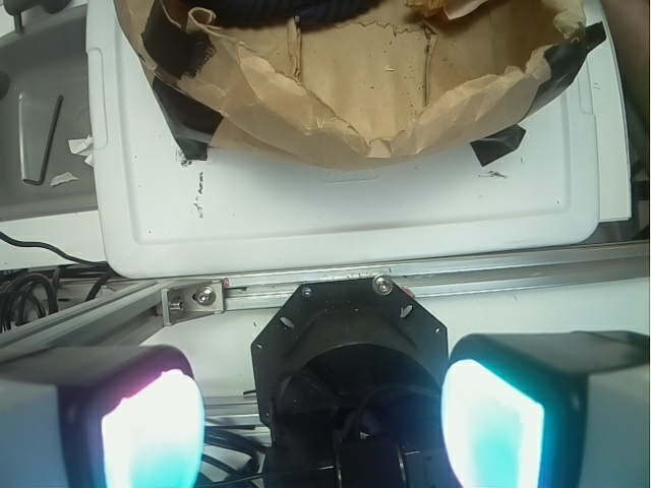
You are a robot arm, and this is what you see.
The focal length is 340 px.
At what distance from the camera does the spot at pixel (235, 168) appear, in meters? 0.261 meters, roughly.
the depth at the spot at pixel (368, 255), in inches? The camera is 10.2 inches from the spot at pixel (368, 255).
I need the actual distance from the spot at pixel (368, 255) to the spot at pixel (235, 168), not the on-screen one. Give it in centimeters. I get 12.4 centimeters.
